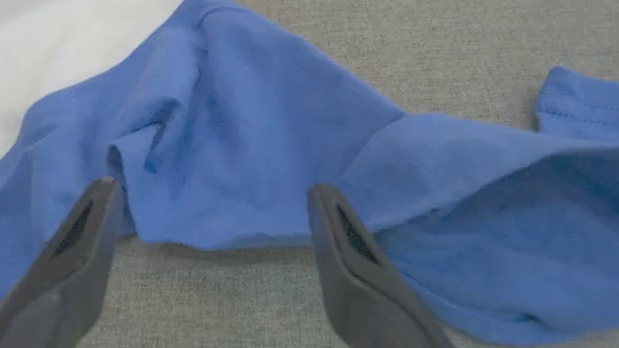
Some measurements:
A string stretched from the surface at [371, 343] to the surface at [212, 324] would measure 9.3 cm.
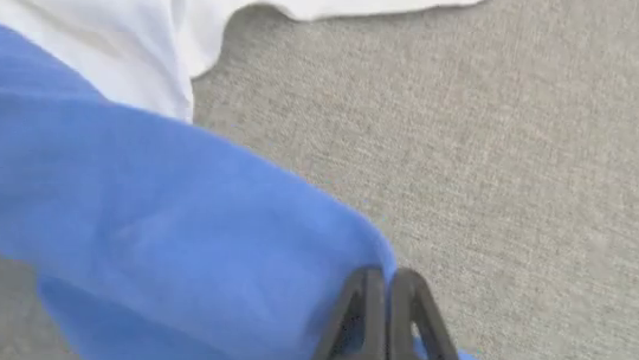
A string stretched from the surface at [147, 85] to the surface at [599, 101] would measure 15.0 cm.
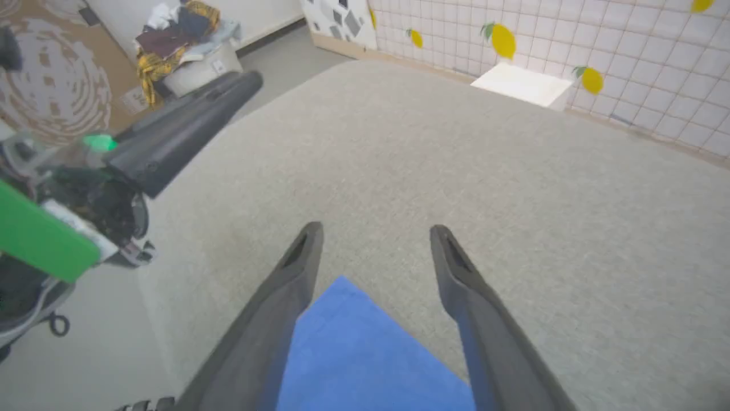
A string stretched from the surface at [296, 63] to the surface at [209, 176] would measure 136.9 cm.
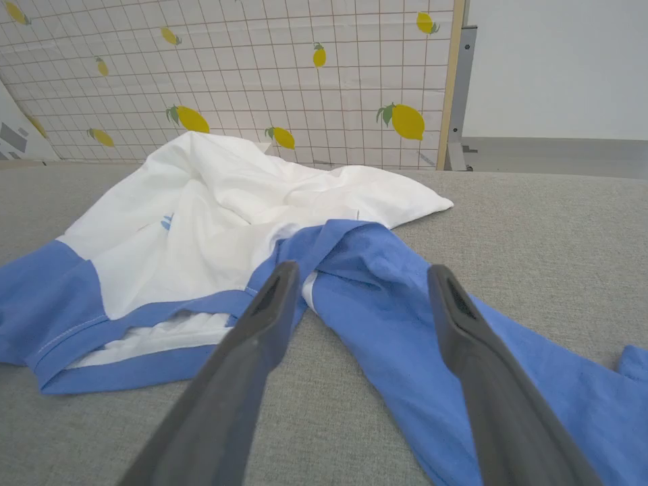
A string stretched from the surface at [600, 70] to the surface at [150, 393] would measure 113.2 cm.
